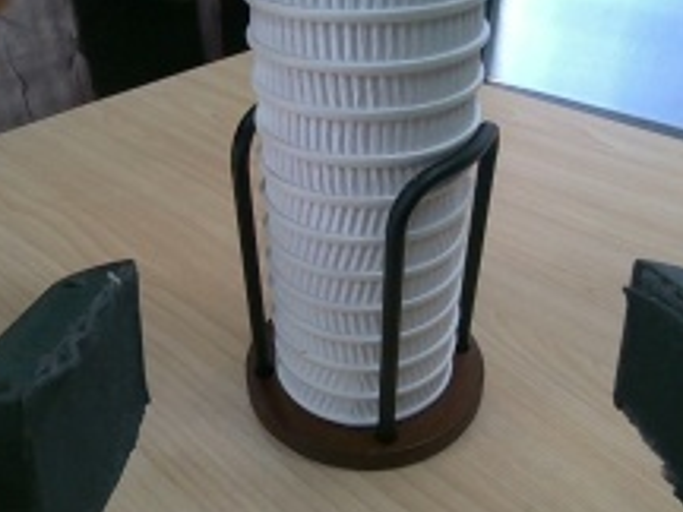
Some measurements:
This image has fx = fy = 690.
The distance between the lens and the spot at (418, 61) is 19.6 centimetres.
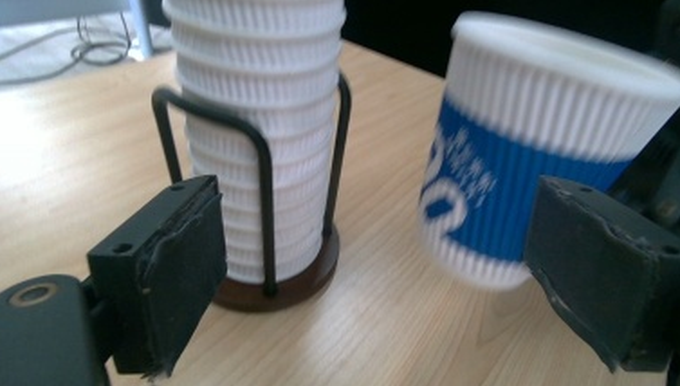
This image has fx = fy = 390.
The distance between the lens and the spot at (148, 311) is 7.0 centimetres.
